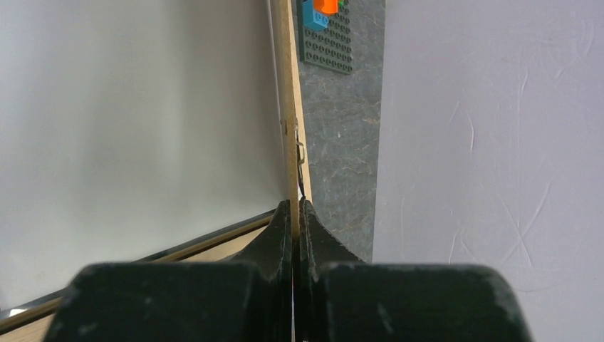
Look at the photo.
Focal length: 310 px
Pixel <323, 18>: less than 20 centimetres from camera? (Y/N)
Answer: N.
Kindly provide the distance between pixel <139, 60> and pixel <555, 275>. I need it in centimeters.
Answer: About 61.2 centimetres, straight-line.
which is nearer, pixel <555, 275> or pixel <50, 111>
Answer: It looks like pixel <50, 111> is nearer.
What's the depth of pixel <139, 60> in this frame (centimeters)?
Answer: The camera is 26.7 centimetres from pixel <139, 60>.
